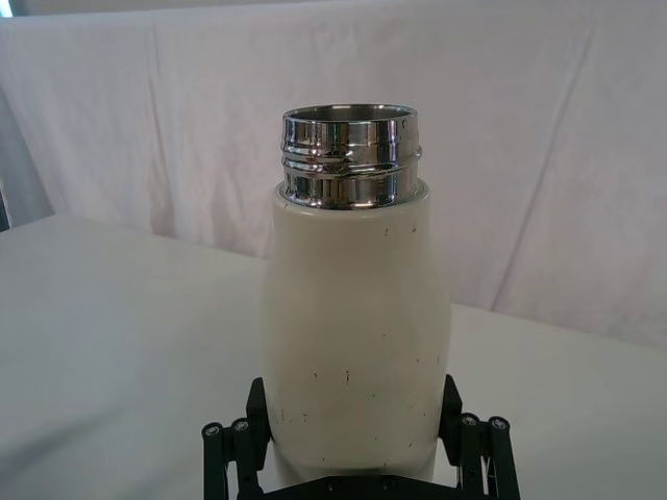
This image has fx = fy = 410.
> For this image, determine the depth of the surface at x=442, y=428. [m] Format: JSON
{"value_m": 0.157}
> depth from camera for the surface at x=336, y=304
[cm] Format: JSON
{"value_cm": 12.2}
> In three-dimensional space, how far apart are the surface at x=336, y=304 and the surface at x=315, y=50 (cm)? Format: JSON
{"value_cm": 44.5}
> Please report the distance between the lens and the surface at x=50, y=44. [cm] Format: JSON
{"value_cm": 65.7}
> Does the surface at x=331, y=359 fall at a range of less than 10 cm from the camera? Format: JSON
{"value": false}
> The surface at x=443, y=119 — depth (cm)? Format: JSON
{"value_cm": 44.5}
